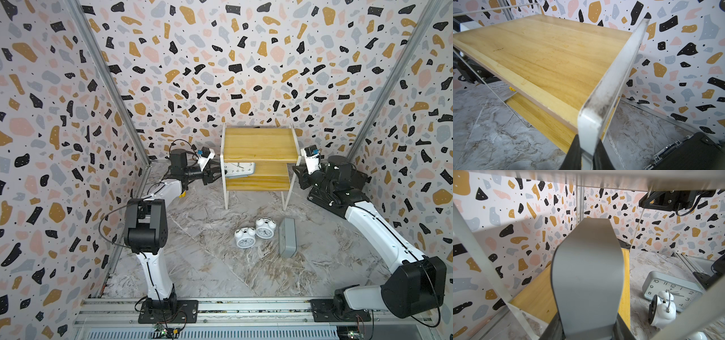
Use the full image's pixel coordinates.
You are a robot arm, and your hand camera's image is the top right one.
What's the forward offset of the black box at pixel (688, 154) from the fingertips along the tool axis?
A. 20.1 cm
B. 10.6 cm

B

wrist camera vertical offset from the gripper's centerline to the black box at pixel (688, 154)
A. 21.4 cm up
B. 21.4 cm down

B

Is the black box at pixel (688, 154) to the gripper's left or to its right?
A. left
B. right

B

